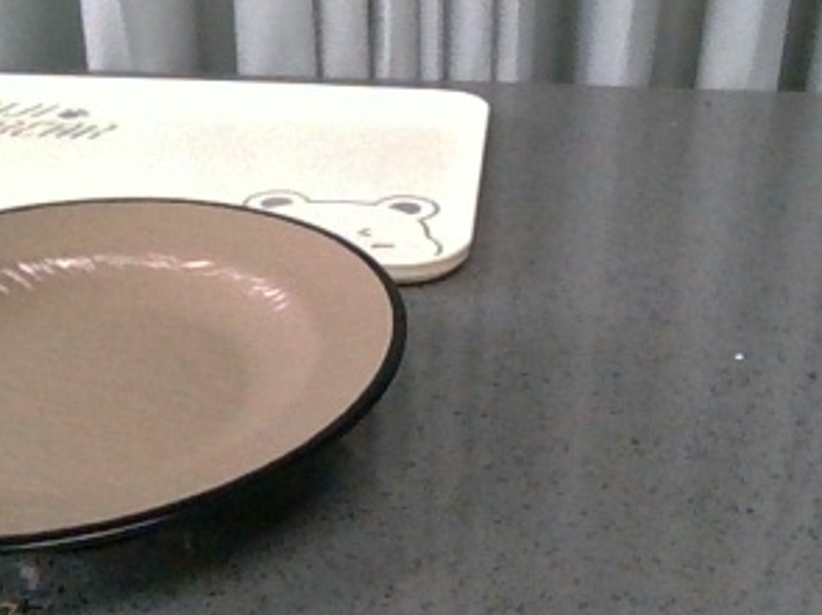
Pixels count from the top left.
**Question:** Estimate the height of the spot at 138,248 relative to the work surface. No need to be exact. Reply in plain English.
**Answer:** Relative to the work surface, the height of the spot at 138,248 is 4 centimeters.

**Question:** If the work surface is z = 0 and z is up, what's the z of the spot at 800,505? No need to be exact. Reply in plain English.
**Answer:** Measured up from the work surface, the spot at 800,505 is at 0 centimeters.

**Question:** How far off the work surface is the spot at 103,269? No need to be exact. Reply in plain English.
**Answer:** The spot at 103,269 is 3 centimeters above the work surface.

